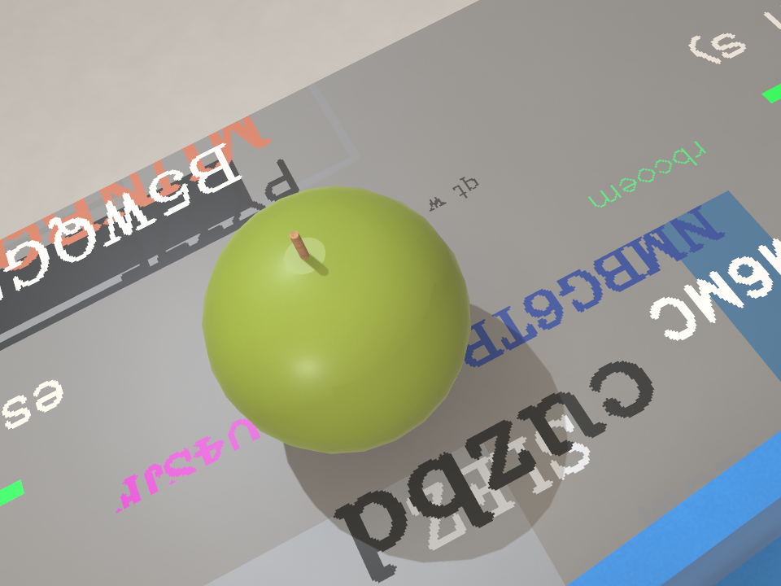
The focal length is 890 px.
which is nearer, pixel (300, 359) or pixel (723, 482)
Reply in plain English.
That would be pixel (723, 482).
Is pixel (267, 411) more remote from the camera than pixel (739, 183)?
No
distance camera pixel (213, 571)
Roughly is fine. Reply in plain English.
0.27 meters.
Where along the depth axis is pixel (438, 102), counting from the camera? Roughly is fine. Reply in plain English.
0.35 meters or so.
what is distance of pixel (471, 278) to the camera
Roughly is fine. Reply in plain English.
0.31 meters from the camera.
